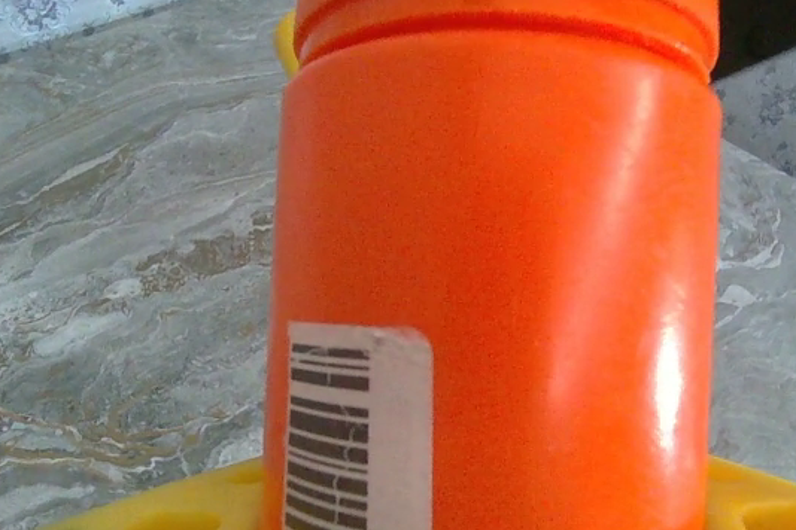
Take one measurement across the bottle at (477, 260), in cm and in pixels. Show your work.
Real span ≈ 5.0 cm
Edge pixels: (273, 251), (715, 272)
Apparent span = √((715 - 273)² + (272 - 251)²) = 442 px
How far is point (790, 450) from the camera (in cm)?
35.4
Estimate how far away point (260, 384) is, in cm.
28.5
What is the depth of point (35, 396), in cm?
25.1
